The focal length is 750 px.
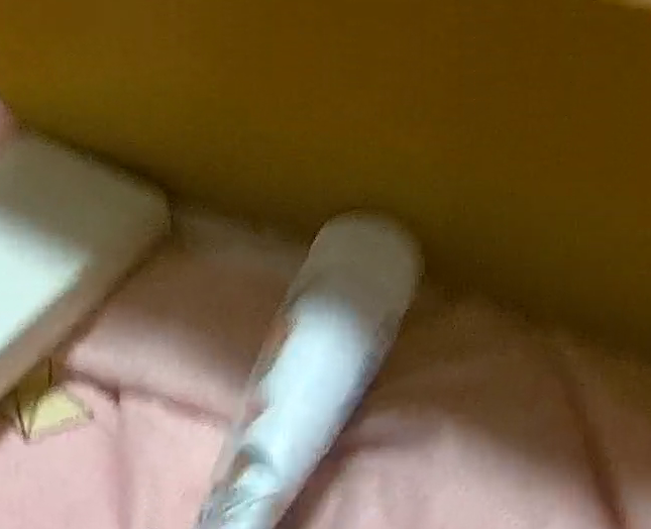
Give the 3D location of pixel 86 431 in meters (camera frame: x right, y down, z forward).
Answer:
(-0.067, 0.046, 0.201)

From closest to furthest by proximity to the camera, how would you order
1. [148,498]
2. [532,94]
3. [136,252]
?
[532,94]
[148,498]
[136,252]

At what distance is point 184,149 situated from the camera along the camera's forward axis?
0.651 ft

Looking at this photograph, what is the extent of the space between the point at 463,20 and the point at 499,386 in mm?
101

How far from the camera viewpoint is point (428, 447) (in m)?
0.18

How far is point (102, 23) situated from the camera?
156 millimetres

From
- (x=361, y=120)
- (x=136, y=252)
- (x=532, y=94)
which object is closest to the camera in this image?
(x=532, y=94)

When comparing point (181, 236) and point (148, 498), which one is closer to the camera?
point (148, 498)

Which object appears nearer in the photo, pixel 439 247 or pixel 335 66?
pixel 335 66

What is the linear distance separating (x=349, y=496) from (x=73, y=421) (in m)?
0.09

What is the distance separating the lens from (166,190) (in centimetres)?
22.8

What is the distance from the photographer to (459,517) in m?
0.17

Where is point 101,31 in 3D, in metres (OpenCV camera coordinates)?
(-0.048, -0.053, 0.159)

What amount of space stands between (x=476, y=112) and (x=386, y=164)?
0.108ft

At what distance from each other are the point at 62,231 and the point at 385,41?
0.397 ft

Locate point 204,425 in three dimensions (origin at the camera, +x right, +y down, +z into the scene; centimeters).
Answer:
(-3.2, 4.3, 19.7)

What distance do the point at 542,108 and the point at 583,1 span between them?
0.089 feet

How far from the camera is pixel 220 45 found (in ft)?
0.49

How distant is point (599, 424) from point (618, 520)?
0.079 ft

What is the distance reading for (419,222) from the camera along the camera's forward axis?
18.1 centimetres

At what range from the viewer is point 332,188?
0.18 m

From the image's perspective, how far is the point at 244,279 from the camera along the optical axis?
21.6 centimetres
